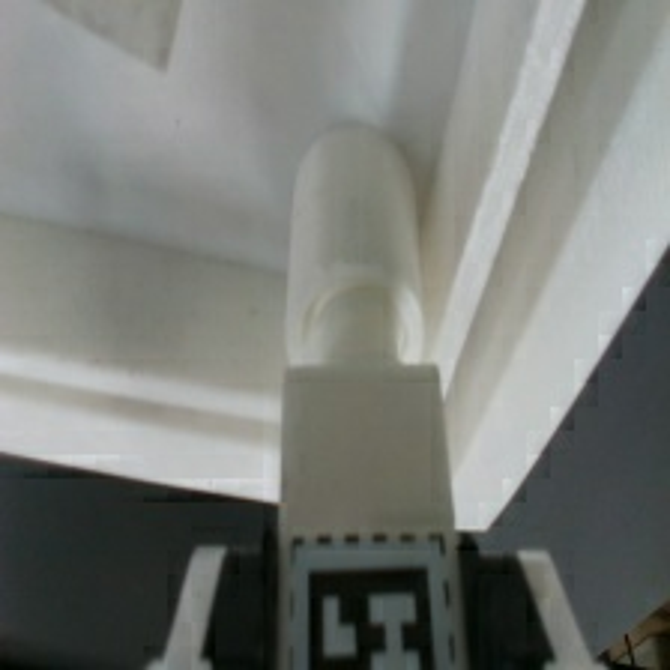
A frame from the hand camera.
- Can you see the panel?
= yes
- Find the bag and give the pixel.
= not in the image
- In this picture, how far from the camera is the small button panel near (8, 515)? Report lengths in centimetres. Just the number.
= can't see any small button panel
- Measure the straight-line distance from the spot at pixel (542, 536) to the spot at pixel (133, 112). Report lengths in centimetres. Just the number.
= 20.7
